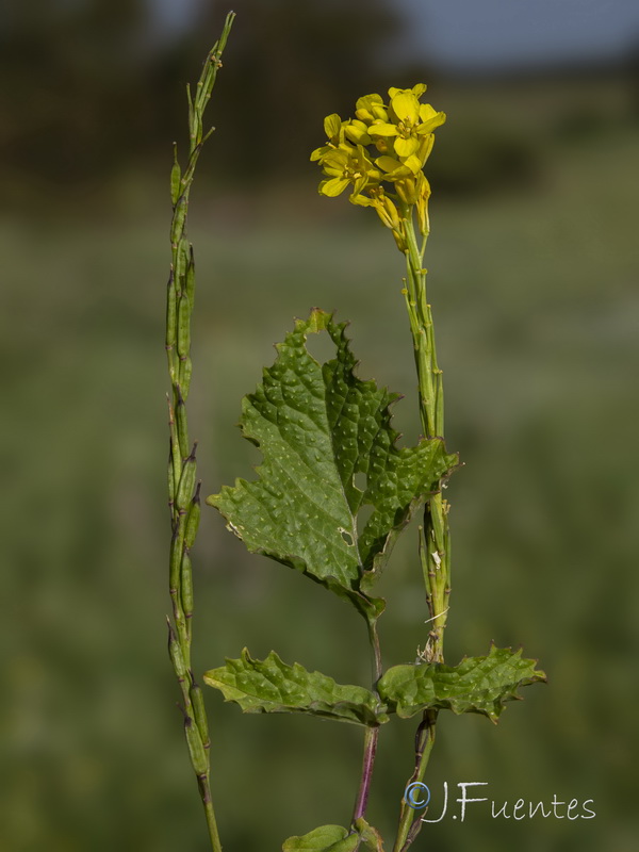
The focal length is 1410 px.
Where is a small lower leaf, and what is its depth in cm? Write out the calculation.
Position in the image: (292, 691)
Opposite edges: (207, 672), (388, 717)
Size in the image = √((388 − 207)² + (717 − 672)²) = 187 px
Actual size ≈ 2.5 cm
Distance = focal length × actual size / size in the image = 1410 × 2.5 / 187 = 18.9 cm
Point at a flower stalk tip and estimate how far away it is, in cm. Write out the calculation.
Position in the image: (381, 158)
Opposite edges: (379, 96), (403, 251)
Size in the image = √((403 − 379)² + (251 − 96)²) = 157 px
Actual size ≈ 2.2 cm
Distance = focal length × actual size / size in the image = 1410 × 2.2 / 157 = 19.8 cm
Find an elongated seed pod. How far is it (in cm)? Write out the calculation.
Position in the image: (175, 449)
Opposite edges: (167, 397), (174, 498)
Size in the image = √((174 − 167)² + (498 − 397)²) = 101 px
Actual size ≈ 1.4 cm
Distance = focal length × actual size / size in the image = 1410 × 1.4 / 101 = 19.5 cm
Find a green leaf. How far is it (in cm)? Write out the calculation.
Position in the image: (326, 469)
Opposite edges: (311, 313), (366, 616)
Size in the image = √((366 − 311)² + (616 − 313)²) = 308 px
Actual size ≈ 4.4 cm
Distance = focal length × actual size / size in the image = 1410 × 4.4 / 308 = 20.1 cm
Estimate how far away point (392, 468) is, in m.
0.198
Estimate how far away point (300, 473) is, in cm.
20.5
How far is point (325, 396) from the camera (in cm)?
20.5
